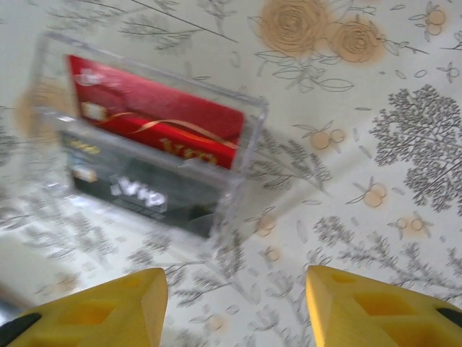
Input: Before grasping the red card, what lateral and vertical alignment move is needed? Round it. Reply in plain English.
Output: The gripper is lined up with the red card once it moves 3 cm left and 4 cm up.
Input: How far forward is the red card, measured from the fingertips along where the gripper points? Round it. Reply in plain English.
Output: The approach depth from the fingertips to the red card is about 6 cm.
